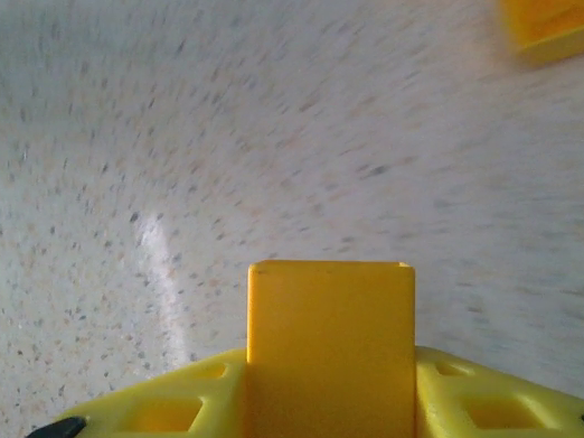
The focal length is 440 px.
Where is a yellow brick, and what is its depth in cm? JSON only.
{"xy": [329, 352], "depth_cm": 8.1}
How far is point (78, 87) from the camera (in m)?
0.204
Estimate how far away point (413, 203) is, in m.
0.166
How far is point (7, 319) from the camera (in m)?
0.188
